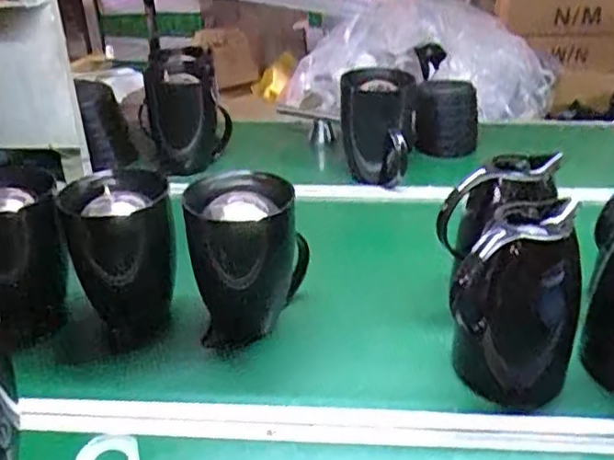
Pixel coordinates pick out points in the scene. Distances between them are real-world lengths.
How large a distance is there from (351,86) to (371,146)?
11.2 cm

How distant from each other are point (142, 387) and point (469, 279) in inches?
17.23

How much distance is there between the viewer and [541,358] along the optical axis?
2.384 feet

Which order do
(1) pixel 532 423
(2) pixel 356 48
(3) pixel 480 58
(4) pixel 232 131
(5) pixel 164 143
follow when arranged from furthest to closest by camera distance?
1. (2) pixel 356 48
2. (3) pixel 480 58
3. (5) pixel 164 143
4. (4) pixel 232 131
5. (1) pixel 532 423

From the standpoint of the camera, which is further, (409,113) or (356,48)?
(356,48)

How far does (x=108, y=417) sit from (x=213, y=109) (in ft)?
2.28

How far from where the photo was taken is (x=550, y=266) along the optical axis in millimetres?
681

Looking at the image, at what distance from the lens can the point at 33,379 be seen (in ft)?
2.82

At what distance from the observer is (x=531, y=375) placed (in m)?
0.73

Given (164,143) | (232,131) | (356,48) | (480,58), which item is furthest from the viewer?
(356,48)

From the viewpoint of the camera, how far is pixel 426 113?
126.9cm

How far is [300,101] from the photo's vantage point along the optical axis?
6.631 feet

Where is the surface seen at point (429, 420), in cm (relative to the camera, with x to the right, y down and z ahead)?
(13.1, 20.4, 69.8)

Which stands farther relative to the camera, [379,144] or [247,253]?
[379,144]

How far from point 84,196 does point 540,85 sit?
4.862 ft

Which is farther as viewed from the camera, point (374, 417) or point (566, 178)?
point (566, 178)

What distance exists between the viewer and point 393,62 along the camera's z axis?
1.95 meters

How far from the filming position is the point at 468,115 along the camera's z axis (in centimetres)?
131.3

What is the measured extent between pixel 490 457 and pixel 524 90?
131.1cm

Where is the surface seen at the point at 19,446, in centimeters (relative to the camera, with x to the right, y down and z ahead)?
(-30.6, 23.0, 69.4)

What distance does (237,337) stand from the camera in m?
0.81

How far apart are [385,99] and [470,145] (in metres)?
0.30

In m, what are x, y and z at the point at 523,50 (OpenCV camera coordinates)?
(0.589, -0.489, 1.777)
